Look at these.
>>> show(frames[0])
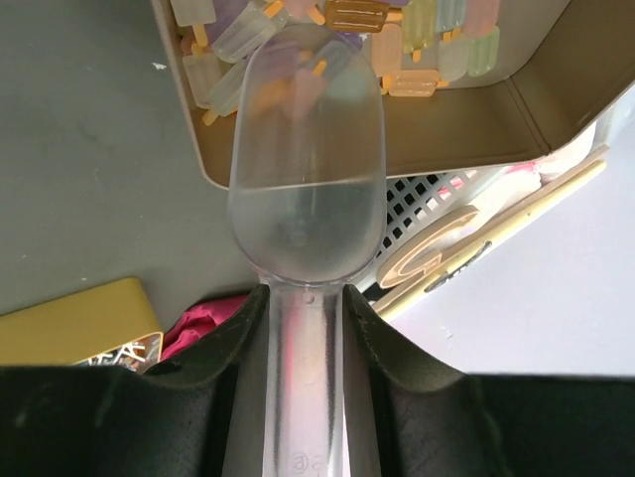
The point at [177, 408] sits 4.6 cm from the camera.
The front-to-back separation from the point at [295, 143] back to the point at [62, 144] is 4.1 cm.
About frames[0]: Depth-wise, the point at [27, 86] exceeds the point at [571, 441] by 11.8 cm.
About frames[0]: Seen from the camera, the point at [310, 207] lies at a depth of 13.9 cm.
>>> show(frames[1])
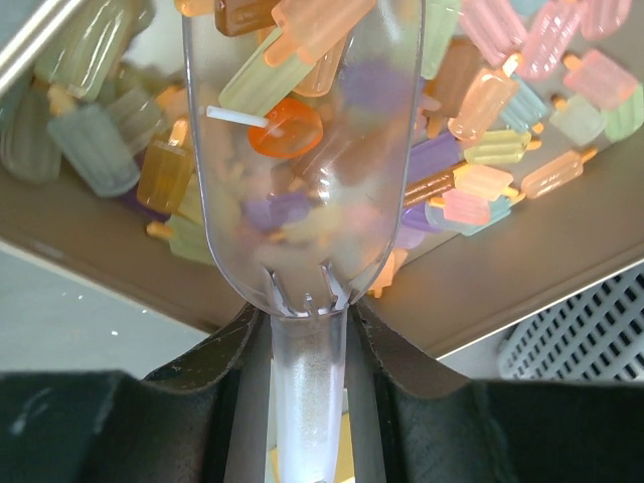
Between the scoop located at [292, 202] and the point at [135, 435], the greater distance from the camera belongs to the scoop located at [292, 202].
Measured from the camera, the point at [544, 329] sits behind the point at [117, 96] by 15.6 cm.
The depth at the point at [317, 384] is 12.3 cm.
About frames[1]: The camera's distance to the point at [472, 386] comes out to 3.5 cm.
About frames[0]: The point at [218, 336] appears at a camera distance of 9.5 cm.
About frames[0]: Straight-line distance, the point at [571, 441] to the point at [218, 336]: 7.8 cm.
